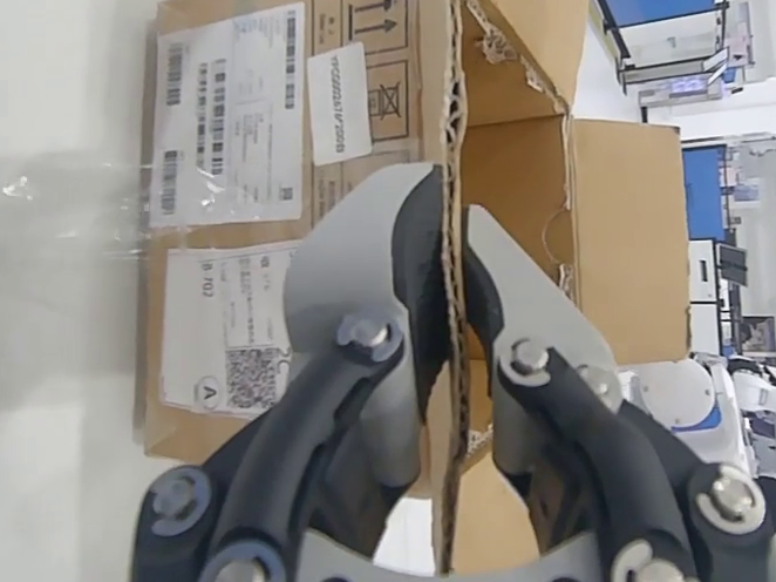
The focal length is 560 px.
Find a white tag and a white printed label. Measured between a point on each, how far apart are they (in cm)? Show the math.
White tag: at (338, 75), depth ≈ 24.1 cm
White printed label: at (223, 299), depth ≈ 26.2 cm
Offset across the image ≈ 11.6 cm
Depth offset = 26.2 - 24.1 = 2.1 cm
Distance = √(offset across the image² + depth offset²) = √(11.6² + 2.1²) = 11.8 cm
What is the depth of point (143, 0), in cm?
30.0
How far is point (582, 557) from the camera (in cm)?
6.3
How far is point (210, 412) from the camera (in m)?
0.26
